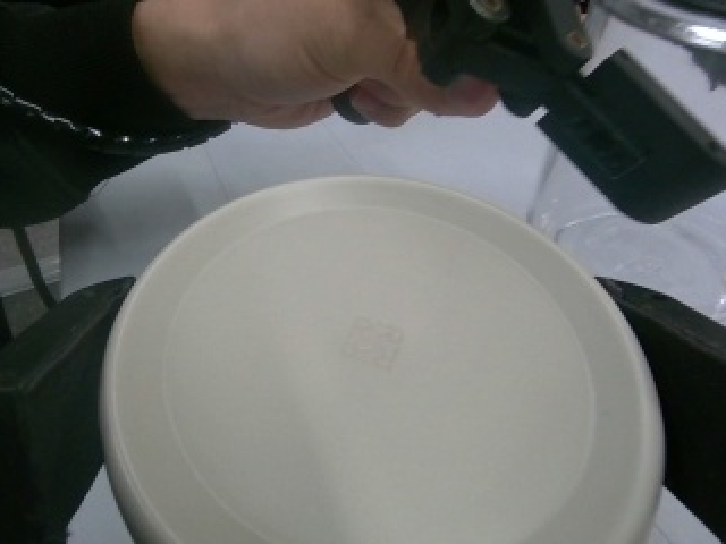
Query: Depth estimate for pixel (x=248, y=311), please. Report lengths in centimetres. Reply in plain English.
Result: Pixel (x=248, y=311) appears at a camera distance of 7.4 centimetres.
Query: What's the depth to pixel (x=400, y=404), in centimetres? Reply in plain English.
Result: From the viewpoint of this photo, pixel (x=400, y=404) is 6.7 centimetres away.
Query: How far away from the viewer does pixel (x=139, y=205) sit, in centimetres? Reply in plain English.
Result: Seen from the camera, pixel (x=139, y=205) lies at a depth of 31.4 centimetres.
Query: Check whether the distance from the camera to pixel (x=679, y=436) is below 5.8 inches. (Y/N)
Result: Y
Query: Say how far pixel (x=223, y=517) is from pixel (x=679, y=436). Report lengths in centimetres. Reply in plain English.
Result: Measured in 3D, the distance from pixel (x=223, y=517) to pixel (x=679, y=436) is 6.3 centimetres.
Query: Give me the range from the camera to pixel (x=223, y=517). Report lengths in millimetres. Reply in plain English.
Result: The range from the camera to pixel (x=223, y=517) is 55 millimetres.
